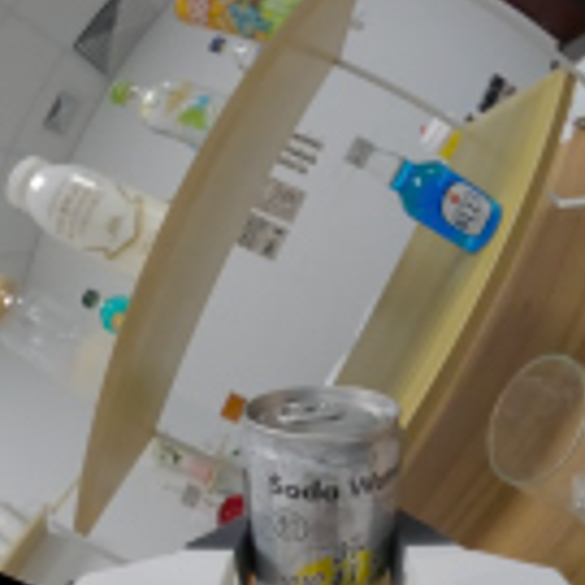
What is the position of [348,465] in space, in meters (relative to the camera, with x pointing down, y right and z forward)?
(0.044, 0.014, 0.089)

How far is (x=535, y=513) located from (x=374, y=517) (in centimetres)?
23.8

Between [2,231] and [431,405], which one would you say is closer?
[431,405]

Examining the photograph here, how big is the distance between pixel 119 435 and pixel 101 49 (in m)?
2.329

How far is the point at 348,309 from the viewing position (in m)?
2.059

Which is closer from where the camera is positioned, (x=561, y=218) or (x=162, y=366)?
(x=162, y=366)

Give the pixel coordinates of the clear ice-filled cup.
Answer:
[574,439]

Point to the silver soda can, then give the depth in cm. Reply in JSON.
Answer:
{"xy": [322, 522], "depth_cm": 8.8}

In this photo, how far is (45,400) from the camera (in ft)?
4.535

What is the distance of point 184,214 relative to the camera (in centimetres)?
19.0

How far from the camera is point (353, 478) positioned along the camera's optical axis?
0.090 metres

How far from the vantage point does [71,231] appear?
0.680ft

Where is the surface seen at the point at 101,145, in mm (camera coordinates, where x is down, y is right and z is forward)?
(-927, -1165, 1979)

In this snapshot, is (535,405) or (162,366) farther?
(162,366)

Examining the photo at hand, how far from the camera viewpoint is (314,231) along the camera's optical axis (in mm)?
2016

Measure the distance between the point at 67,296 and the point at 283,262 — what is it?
4.517 ft

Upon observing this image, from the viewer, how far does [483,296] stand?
0.192 m

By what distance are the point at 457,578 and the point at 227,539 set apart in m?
0.070

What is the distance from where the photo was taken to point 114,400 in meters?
0.202
